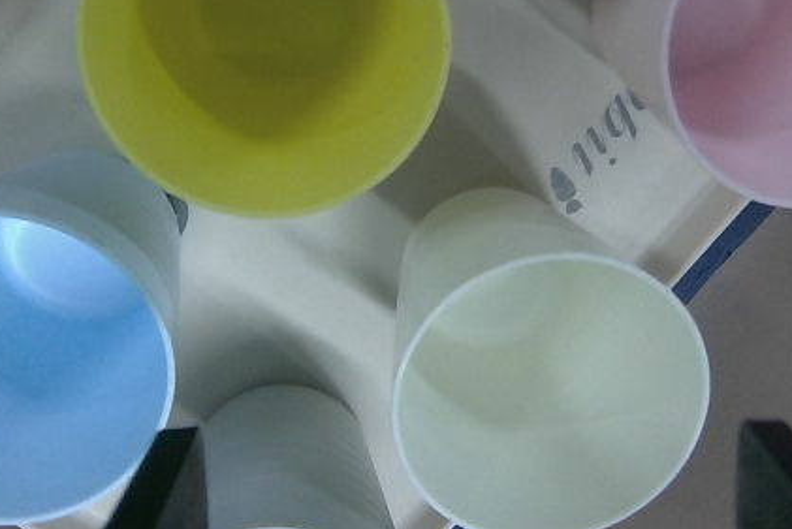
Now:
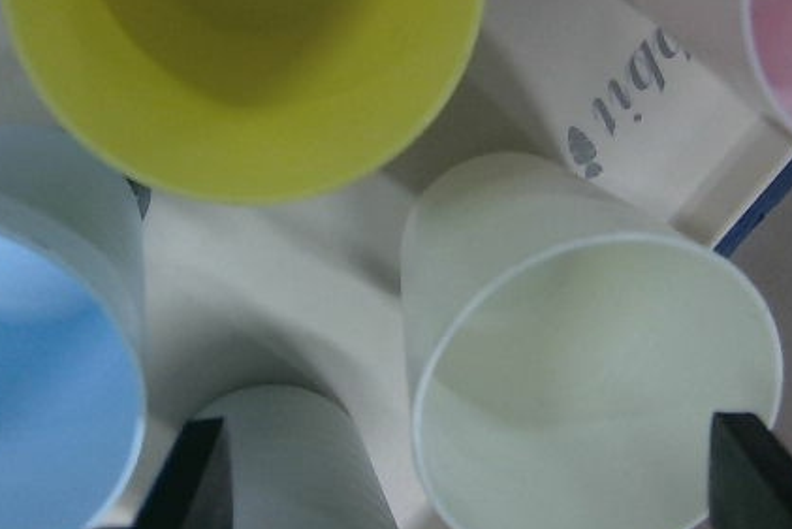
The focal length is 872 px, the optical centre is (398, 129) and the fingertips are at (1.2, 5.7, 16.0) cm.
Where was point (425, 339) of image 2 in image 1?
[404, 340]
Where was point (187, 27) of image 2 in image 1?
[223, 73]
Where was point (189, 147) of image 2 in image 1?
[218, 172]
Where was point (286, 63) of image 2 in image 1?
[302, 105]
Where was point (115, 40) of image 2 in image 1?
[164, 84]
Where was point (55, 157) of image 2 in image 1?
[112, 177]
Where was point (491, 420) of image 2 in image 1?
[470, 419]
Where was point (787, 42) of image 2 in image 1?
[736, 98]
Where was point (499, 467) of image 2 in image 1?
[474, 458]
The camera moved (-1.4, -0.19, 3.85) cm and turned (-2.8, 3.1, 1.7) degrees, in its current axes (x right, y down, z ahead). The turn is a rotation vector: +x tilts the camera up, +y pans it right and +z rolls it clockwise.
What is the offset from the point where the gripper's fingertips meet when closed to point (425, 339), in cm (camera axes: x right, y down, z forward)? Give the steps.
Match in image 1: (404, 340)
Lens distortion: small
With the camera's turn undone = (404, 340) rotated by (2.8, -3.1, -1.7) degrees = (363, 296)
Disparity in x = 363 − 425 = -62 px
Pixels from centre = 363 − 398 = -35 px
Depth = (focal length × move right − pixels from centre × move ahead) / disparity = (872 × (-1.4) − (-35) × 3.85) / (-62) = (-1220.8 − (-134.75)) / (-62) = -1086.05 / (-62) = 17.5 cm
Right of the camera = (x − centre x) × depth / focal length = (425 − 398) × 17.5 / 872 = 0.5 cm
Down from the camera = (y − centre y) × depth / focal length = (339 − 129) × 17.5 / 872 = 4.2 cm
From the fingertips = (right, down, depth) − fingertips = (0.5, 4.2, 17.5) − (1.2, 5.7, 16.0) = (-0.7, -1.5, 1.5) cm
Between the fingers? no
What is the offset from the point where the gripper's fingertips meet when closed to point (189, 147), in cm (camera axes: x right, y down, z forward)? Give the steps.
Match in image 1: (218, 172)
Lens distortion: small
With the camera's turn undone = (218, 172) rotated by (2.8, -3.1, -1.7) degrees = (169, 136)
Disparity in x = 169 − 189 = -20 px
Pixels from centre = 169 − 398 = -229 px
Depth = (focal length × move right − pixels from centre × move ahead) / disparity = (872 × (-1.4) − (-229) × 3.85) / (-20) = (-1220.8 − (-881.65)) / (-20) = -339.15 / (-20) = 17.0 cm
Right of the camera = (x − centre x) × depth / focal length = (189 − 398) × 17.0 / 872 = -4.1 cm
Down from the camera = (y − centre y) × depth / focal length = (147 − 129) × 17.0 / 872 = 0.4 cm
From the fingertips = (right, down, depth) − fingertips = (-4.1, 0.4, 17.0) − (1.2, 5.7, 16.0) = (-5.3, -5.3, 1.0) cm
Between the fingers? no
